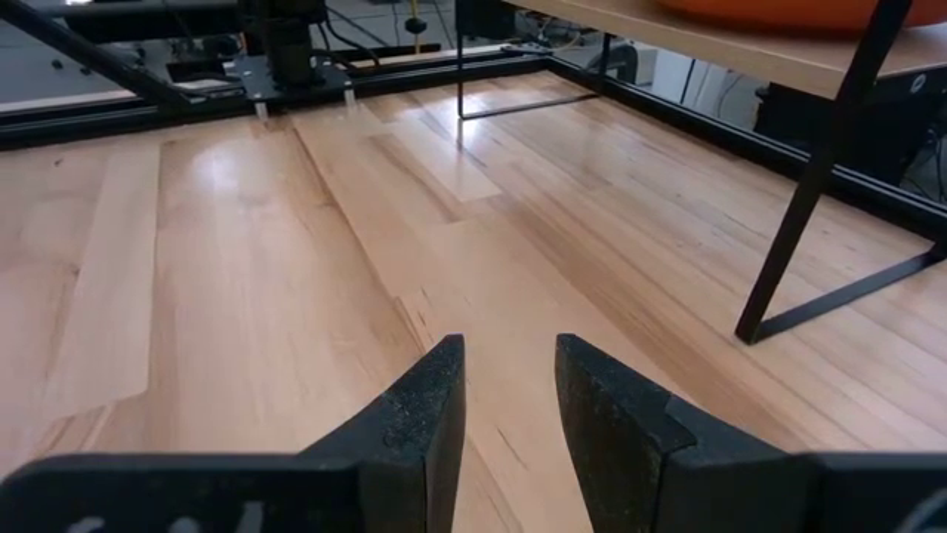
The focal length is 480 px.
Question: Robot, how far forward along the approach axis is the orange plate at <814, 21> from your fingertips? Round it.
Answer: 18 cm

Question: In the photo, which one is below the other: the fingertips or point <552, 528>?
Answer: Point <552, 528>

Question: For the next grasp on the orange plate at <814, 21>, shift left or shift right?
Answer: Right

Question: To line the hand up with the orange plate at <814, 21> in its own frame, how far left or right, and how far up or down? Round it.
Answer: 17 cm to the right, 9 cm up

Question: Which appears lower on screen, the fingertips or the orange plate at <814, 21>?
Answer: The fingertips

